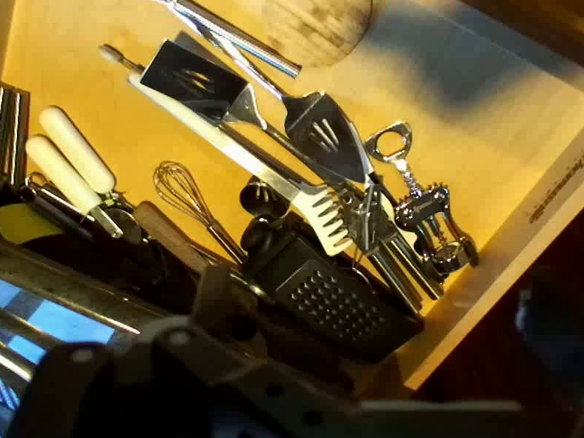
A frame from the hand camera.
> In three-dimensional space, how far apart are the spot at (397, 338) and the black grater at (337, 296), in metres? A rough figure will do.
0.10
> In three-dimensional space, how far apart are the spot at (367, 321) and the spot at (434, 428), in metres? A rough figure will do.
0.55
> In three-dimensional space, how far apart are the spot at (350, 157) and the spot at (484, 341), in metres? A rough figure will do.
0.38
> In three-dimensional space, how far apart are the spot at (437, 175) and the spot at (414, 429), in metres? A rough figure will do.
0.51
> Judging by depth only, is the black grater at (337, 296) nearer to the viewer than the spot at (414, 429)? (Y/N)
N
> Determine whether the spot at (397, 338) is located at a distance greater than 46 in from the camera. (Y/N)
N
